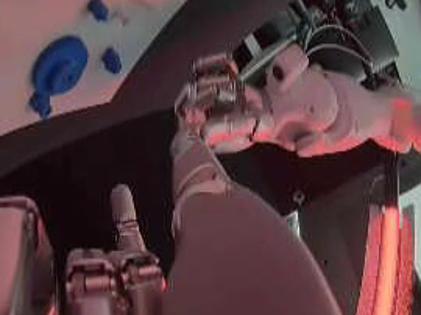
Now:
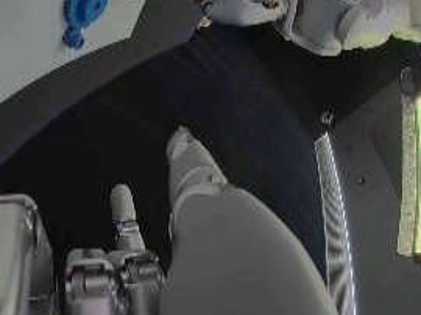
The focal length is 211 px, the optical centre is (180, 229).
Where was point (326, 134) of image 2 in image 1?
[296, 212]
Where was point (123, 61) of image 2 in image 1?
[100, 122]
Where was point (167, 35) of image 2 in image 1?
[151, 101]
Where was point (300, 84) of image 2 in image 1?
[277, 162]
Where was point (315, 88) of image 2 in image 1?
[291, 167]
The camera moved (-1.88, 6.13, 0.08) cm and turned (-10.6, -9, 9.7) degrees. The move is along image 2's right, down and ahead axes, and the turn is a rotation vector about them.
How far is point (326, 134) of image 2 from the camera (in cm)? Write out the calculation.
In image 1: (296, 212)
Lens distortion: too large to triangulate
Depth ≈ 242.9 cm
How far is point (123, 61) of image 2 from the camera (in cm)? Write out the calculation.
In image 1: (100, 122)
Lens distortion: too large to triangulate
Depth ≈ 39.0 cm
